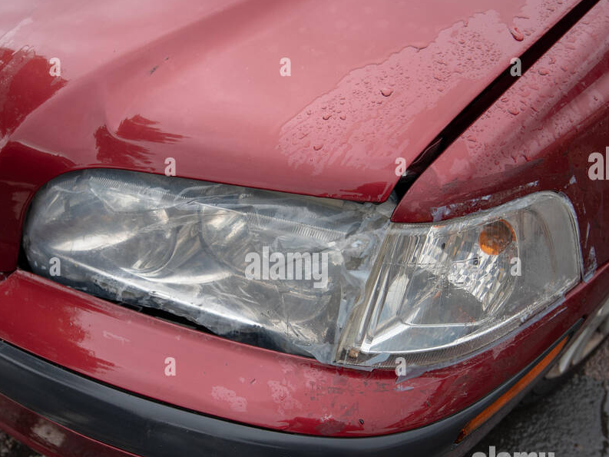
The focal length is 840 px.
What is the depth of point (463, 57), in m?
0.887
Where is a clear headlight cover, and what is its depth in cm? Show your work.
Position in the image: (303, 265)
Opposite edges: (24, 237), (571, 285)
Span in the image = sqrt((571 - 24)^2 + (285 - 237)^2) = 549 px
Actual span: about 57.7 cm
Distance = focal length * actual span / span in the image = 840 * 57.7 / 549 = 88.3 cm
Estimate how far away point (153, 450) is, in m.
0.884
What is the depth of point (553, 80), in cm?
89.1
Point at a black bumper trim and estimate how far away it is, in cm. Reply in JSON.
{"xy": [209, 434], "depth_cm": 85.3}
